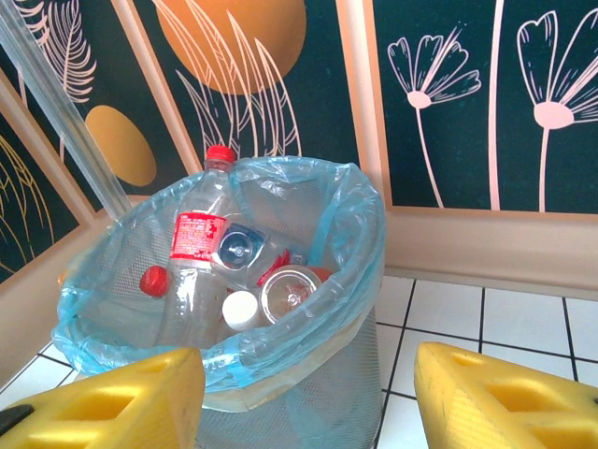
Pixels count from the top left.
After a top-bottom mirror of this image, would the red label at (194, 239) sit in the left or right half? left
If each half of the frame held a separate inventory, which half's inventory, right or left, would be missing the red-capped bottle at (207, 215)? right
